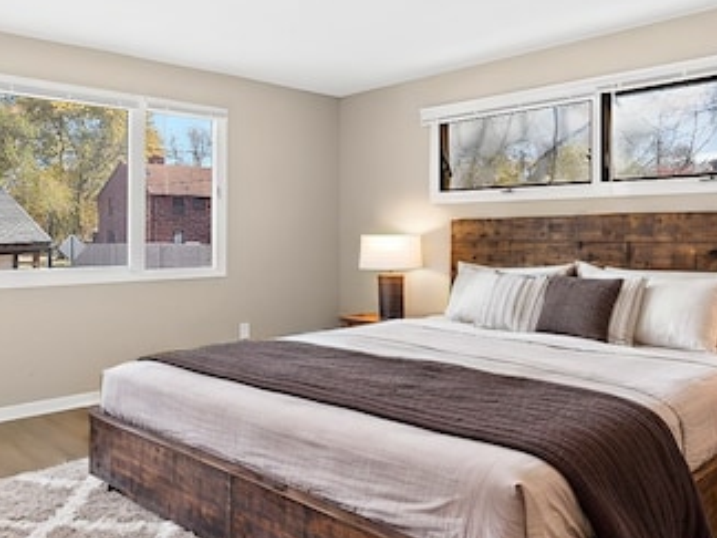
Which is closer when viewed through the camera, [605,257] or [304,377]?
[304,377]

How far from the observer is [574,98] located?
14.4 feet

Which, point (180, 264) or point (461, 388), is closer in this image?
point (461, 388)

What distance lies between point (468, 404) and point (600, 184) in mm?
2467

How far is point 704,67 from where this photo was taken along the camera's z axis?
3879 millimetres

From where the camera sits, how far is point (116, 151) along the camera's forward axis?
15.0 feet

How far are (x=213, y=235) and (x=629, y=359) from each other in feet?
10.1

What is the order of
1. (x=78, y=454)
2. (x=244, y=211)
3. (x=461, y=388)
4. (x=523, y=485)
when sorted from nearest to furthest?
(x=523, y=485) < (x=461, y=388) < (x=78, y=454) < (x=244, y=211)

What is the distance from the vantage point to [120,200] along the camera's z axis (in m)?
4.64

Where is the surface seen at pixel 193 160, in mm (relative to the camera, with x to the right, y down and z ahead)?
(-1224, -804, 5002)

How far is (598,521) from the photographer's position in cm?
187

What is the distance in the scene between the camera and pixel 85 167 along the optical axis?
14.6ft

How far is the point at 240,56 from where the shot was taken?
4.60 meters

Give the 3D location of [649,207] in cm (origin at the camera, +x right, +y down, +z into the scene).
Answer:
(167, -37, 416)

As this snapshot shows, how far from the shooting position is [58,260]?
4.33 m

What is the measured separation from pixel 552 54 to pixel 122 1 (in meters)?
2.69

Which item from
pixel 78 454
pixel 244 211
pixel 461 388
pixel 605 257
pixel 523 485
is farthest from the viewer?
pixel 244 211

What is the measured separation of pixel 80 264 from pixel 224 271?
1.09 meters

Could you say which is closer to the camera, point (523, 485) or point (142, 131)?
point (523, 485)

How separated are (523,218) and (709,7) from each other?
156 centimetres

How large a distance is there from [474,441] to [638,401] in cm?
80

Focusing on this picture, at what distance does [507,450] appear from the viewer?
193 centimetres

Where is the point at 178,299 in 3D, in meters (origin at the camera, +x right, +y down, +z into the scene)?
(-1.30, 0.22, 4.90)
